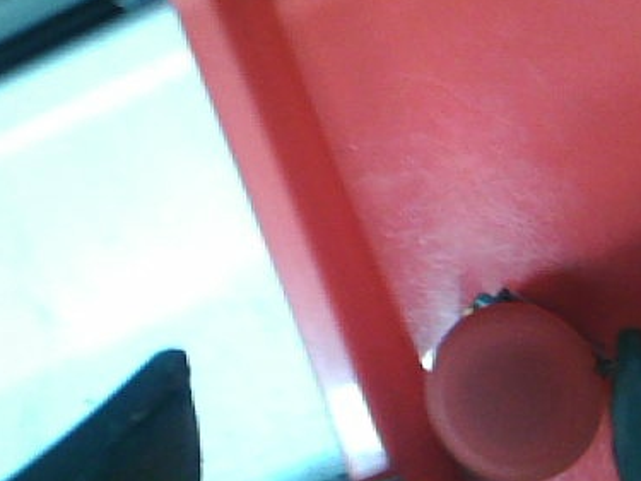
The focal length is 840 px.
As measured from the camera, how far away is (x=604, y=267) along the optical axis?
0.249 m

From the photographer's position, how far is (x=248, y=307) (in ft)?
0.931

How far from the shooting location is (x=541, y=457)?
18.0 cm

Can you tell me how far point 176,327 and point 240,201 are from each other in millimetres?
47

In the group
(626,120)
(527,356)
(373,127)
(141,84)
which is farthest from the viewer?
(141,84)

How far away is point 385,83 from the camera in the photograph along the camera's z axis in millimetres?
270

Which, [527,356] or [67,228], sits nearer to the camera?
[527,356]

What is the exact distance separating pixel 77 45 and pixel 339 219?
0.119 metres

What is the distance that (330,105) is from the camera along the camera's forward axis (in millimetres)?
273

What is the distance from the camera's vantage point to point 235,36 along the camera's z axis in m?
0.256

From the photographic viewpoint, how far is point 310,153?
26.1cm

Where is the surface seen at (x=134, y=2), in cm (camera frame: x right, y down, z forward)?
(-6.5, -8.3, 29.6)

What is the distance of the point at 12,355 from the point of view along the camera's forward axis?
308mm

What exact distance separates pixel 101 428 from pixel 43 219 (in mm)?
224

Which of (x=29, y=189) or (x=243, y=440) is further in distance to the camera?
(x=29, y=189)

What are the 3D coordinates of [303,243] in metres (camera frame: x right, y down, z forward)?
(-0.005, 0.001, 0.246)

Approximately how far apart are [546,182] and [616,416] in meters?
0.149

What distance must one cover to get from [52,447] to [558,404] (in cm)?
11.8

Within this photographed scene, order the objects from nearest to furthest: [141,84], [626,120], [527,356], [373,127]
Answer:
1. [527,356]
2. [626,120]
3. [373,127]
4. [141,84]

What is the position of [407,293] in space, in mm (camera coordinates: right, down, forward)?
(27, 17, 265)

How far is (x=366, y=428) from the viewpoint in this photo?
9.27 inches

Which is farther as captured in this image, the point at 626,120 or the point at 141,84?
the point at 141,84

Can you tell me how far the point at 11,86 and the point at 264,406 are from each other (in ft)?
0.476
